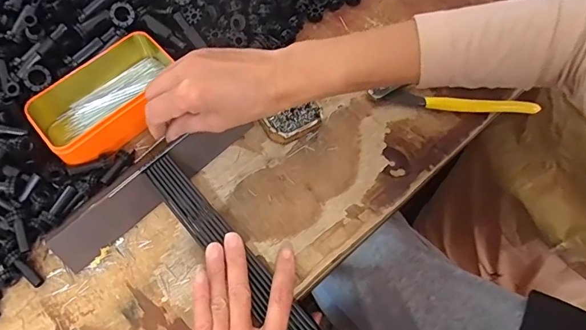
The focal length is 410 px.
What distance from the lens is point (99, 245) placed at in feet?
1.185

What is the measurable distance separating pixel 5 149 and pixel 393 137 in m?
0.370

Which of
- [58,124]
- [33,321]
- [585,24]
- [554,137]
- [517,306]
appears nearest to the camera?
[585,24]

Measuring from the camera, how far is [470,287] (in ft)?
1.490

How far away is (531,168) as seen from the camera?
0.621 m

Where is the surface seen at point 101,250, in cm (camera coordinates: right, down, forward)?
(-17.5, 7.8, 36.1)

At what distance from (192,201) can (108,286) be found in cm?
10.4

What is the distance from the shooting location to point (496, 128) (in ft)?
2.126

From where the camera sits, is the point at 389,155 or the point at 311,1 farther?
the point at 311,1

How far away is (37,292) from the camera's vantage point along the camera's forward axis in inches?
13.70

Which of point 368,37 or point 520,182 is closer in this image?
point 368,37

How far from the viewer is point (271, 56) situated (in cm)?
34.2

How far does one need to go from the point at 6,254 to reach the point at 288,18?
0.367 metres

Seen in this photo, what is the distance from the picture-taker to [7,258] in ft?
1.129

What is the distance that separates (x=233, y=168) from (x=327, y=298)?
0.213 meters

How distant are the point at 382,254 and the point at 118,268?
26.5 cm

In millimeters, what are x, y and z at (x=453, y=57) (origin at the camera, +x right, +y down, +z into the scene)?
(121, -82, 322)

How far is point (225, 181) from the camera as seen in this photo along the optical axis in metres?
0.401

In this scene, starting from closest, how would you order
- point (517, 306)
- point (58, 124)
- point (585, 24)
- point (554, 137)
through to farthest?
1. point (585, 24)
2. point (58, 124)
3. point (517, 306)
4. point (554, 137)

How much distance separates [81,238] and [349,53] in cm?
28.0

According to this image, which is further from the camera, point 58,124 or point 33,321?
point 58,124

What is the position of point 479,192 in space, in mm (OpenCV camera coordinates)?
(303, 45, 700)

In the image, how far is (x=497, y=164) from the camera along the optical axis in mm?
660
